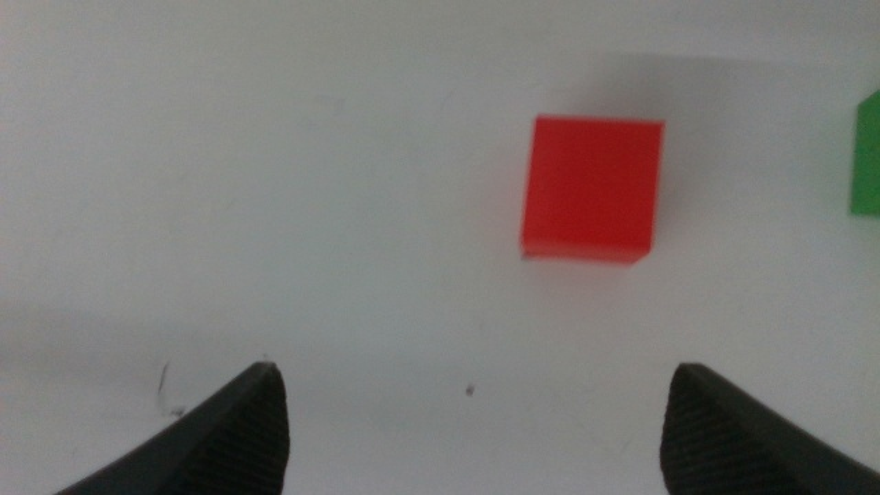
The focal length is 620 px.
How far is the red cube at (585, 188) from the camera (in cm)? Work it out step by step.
Real size ~ 5.0 cm
Endpoints: (525, 185), (657, 193)
Size in pixels = sqrt((657 - 525)**2 + (193 - 185)**2) = 132 px
Depth = focal length * real size / size in pixels = 620 * 5.0 / 132 = 23.5 cm
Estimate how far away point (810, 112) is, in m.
0.28
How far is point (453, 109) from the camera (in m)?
0.30
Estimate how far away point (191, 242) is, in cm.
31.2
